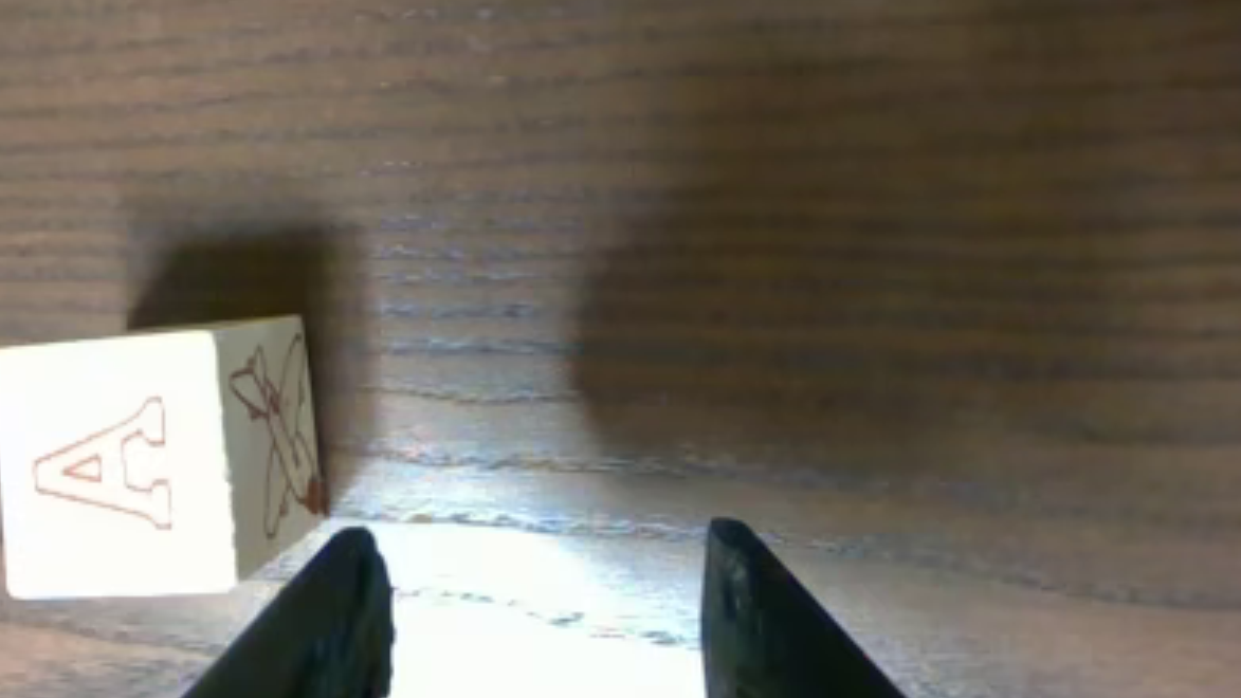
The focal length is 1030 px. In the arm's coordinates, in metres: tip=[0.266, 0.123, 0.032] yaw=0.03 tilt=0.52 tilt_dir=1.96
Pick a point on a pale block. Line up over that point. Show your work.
Pale block: at (157, 420)
Where the gripper would land: (588, 513)
Error right in the image ≈ -0.047 m
Error up in the image ≈ 0.014 m
Image right, in the arm's axes = (cos(yaw), sin(yaw)) = (cos(0.03), sin(0.03)) = (1.000, 0.030)
Image up, in the arm's axes = (-sin(yaw), cos(yaw)) = (-0.030, 1.000)
Move = error right × image right + error up × image up = -0.047 × (1.000, 0.030) + 0.014 × (-0.030, 1.000) = (-0.047, 0.013) m
Target = tip + move = (0.266, 0.123) + (-0.047, 0.013) = (0.219, 0.136) m
Length of the move = √((-0.047)² + 0.013²) = 0.049 m
Lined up before moving (within 0.02 m)? 0.049 ≥ 0.02, so no
